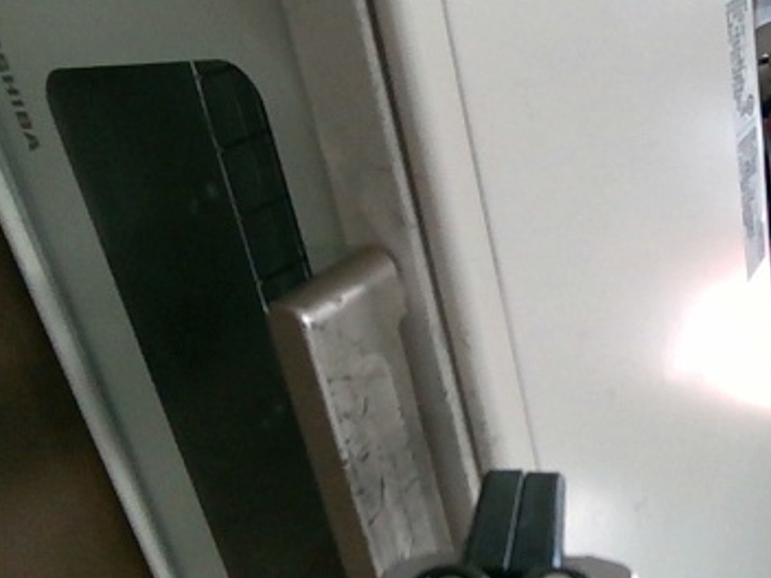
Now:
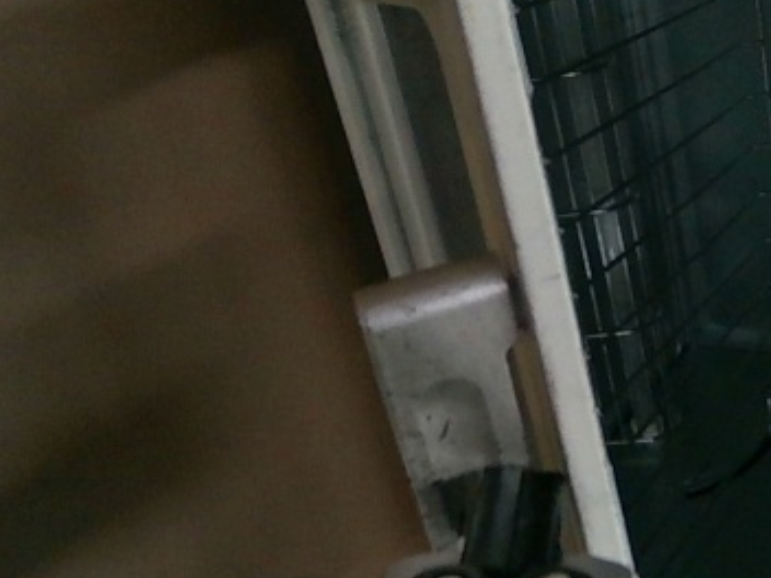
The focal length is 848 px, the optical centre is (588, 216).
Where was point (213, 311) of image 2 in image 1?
out of view
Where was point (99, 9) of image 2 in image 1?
out of view
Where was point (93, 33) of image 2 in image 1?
out of view
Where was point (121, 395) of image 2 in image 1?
out of view
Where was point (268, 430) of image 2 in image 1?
out of view
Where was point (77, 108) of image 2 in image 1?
out of view
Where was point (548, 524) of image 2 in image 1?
on the gripper
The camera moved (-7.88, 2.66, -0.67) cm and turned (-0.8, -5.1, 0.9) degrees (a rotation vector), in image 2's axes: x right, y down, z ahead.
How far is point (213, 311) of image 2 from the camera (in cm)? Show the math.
Match in image 1: out of view, so can't triangulate
Depth by eye ~ 27.6 cm
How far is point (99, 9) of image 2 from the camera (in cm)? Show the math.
Match in image 1: out of view, so can't triangulate
Depth by eye ~ 24.2 cm
